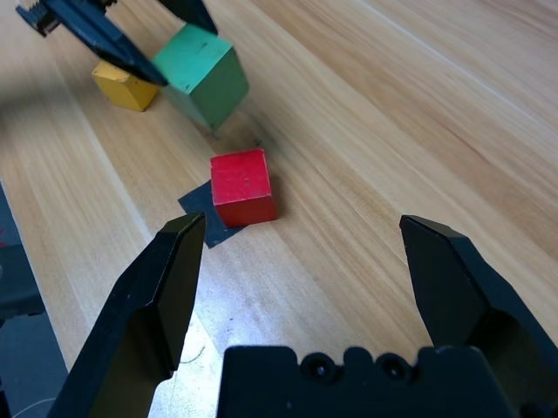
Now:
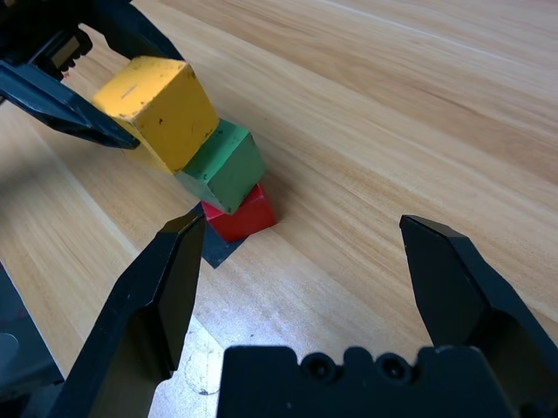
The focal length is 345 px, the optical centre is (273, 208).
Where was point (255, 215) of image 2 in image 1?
[258, 208]
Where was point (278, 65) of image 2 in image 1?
[311, 63]
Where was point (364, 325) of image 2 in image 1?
[335, 332]
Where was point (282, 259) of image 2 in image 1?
[273, 254]
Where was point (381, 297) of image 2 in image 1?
[356, 311]
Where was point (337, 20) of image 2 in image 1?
[378, 31]
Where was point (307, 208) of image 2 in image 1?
[307, 212]
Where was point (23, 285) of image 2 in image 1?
[23, 221]
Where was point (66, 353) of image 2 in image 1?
[54, 295]
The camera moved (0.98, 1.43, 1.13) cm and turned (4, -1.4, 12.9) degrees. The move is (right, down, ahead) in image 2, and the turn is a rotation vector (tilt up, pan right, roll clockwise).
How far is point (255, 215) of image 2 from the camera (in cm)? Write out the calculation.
Same point in image 1: (258, 208)
Lens distortion: small
With the camera's turn undone = (258, 208) rotated by (-4, 1.4, -12.9) degrees = (269, 234)
Disparity in y = 234 − 215 = 19 px
Pixels from centre = 234 − 208 = 26 px
Depth = (focal length × move down − pixels from centre × move ahead) / disparity = (345 × 1.43 − 26 × 1.13) / 19 = (493.35 − 29.38) / 19 = 463.97 / 19 = 24.4 cm
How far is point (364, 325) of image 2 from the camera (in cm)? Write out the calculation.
Same point in image 1: (335, 332)
Lens distortion: small
With the camera's turn undone = (335, 332) rotated by (-4, 1.4, -12.9) degrees = (375, 342)
Disparity in y = 342 − 325 = 17 px
Pixels from centre = 342 − 208 = 134 px
Depth = (focal length × move down − pixels from centre × move ahead) / disparity = (345 × 1.43 − 134 × 1.13) / 17 = (493.35 − 151.42) / 17 = 341.93 / 17 = 20.1 cm
